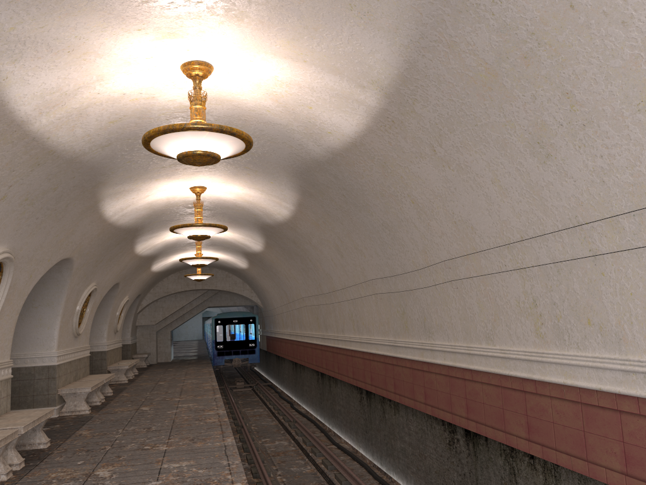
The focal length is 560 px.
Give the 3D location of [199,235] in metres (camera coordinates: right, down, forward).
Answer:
(-2.14, -0.11, 9.66)

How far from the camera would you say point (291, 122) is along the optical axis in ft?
21.0

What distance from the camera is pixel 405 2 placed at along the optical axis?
149 inches

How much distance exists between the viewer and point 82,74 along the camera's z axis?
16.0ft

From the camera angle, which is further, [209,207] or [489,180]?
[209,207]

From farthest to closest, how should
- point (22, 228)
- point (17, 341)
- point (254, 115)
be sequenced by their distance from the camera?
point (17, 341) → point (22, 228) → point (254, 115)

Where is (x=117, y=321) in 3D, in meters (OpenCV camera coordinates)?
(-6.55, 2.50, 17.78)

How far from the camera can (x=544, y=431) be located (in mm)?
4844

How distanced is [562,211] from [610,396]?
138cm

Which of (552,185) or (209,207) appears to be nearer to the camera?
(552,185)

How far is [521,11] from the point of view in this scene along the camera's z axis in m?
3.33

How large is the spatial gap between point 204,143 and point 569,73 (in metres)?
2.97

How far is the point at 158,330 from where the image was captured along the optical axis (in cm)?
2470

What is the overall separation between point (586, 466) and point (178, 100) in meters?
5.13

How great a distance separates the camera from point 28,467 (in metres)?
6.74

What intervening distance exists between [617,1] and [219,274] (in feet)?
72.5

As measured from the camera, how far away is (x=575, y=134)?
3.70 metres

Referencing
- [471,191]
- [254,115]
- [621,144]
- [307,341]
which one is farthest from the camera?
[307,341]

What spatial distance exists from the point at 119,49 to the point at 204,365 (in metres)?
18.5

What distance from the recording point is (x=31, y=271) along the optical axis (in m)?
8.17

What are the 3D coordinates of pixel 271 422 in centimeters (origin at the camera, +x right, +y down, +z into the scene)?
(-141, 492, 1534)

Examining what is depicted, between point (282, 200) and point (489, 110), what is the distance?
5840 millimetres

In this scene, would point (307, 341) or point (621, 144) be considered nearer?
point (621, 144)
